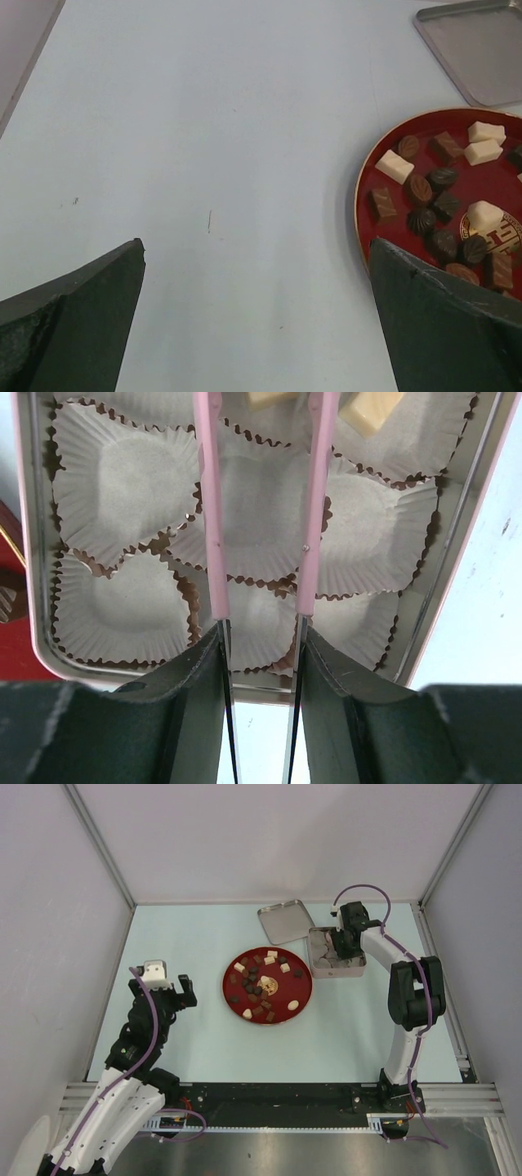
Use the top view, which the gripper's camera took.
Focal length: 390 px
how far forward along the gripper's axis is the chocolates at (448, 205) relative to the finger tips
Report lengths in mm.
164 mm
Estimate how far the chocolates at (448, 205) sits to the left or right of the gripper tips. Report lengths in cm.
19.4 cm right
